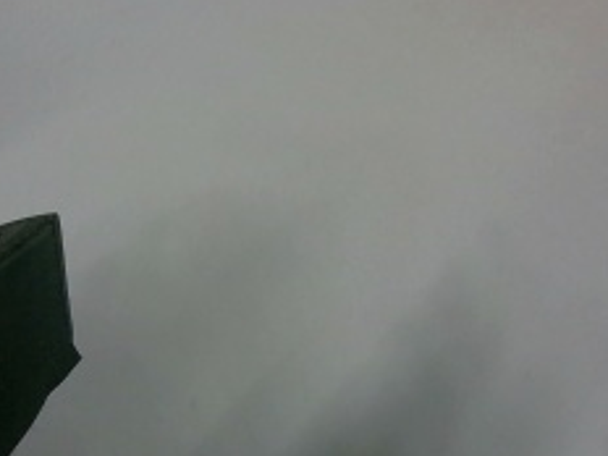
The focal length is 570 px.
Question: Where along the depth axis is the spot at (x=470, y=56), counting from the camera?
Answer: 8.9 in.

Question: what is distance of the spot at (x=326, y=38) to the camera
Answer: 8.7 in.

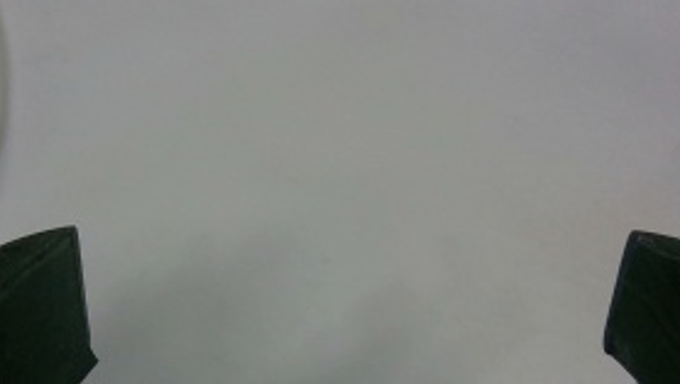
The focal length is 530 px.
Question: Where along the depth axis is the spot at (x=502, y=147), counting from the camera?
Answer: 11.4 in.

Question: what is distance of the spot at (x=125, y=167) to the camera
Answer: 9.0 in.

